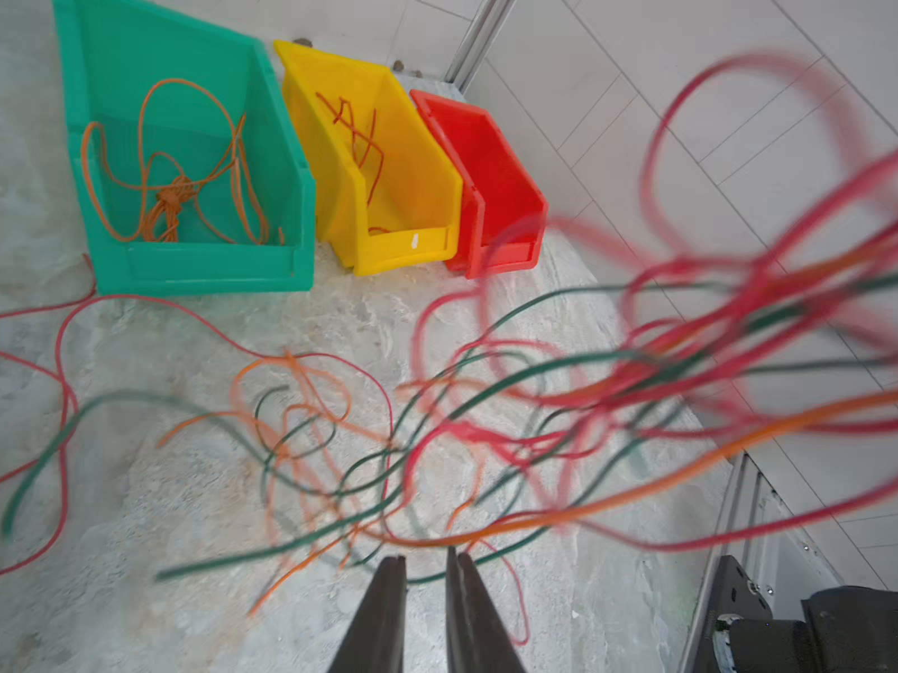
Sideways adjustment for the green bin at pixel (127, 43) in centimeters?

left: 19.9

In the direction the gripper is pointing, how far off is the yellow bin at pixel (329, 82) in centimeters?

33.9

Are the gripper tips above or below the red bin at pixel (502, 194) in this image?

Below

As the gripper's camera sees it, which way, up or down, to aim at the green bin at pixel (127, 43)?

up

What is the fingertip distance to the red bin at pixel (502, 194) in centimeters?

41.6

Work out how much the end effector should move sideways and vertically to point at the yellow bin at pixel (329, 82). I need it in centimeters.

left: 8.8, up: 13.8

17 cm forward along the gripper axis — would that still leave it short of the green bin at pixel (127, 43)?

Yes

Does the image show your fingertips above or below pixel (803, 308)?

Below

